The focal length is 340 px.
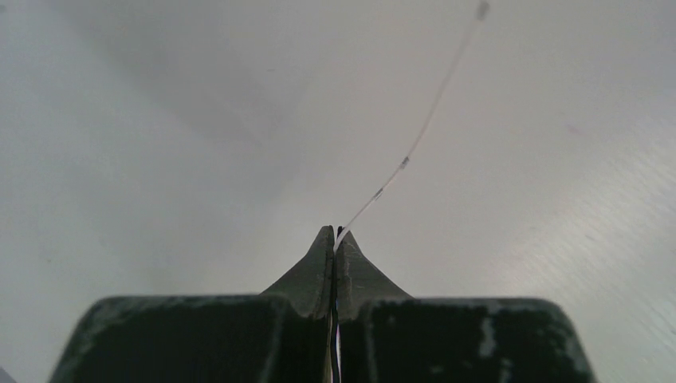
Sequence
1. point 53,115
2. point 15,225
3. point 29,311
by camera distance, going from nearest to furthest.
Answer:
point 53,115, point 15,225, point 29,311

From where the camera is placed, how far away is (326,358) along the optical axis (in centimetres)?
6.3

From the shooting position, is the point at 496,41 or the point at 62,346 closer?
the point at 496,41

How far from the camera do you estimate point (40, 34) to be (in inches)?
9.75

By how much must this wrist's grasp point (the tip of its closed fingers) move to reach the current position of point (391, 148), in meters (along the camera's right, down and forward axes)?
(0.033, -0.044, 0.055)

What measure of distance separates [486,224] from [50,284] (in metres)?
0.379

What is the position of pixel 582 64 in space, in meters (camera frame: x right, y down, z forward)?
(0.121, -0.064, 0.169)

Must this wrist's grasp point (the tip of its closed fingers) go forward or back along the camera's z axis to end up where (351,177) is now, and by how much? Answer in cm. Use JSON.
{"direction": "forward", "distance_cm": 6.6}

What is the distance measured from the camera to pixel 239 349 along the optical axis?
0.100ft

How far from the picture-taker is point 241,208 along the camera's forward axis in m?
0.241

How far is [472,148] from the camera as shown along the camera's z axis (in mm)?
193

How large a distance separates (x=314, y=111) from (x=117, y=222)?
0.627ft

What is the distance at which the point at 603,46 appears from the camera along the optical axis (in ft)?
0.543

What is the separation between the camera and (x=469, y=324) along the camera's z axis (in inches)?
1.25

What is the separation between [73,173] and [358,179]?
234 mm

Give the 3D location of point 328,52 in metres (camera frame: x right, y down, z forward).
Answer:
(-0.006, -0.082, 0.199)

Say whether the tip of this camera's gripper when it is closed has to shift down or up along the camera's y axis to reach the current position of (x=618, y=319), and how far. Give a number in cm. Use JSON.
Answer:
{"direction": "down", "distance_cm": 5.5}

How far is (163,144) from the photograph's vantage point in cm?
24.4

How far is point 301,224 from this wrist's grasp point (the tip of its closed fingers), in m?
0.087

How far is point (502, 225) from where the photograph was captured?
0.199 metres

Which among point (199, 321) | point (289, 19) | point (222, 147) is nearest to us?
point (199, 321)

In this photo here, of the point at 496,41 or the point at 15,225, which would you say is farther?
the point at 15,225

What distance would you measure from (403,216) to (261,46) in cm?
13.6

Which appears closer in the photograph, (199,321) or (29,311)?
(199,321)

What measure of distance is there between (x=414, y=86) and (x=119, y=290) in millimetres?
293

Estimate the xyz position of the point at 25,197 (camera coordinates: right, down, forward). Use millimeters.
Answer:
(-272, 4, 294)

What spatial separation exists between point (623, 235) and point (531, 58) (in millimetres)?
108
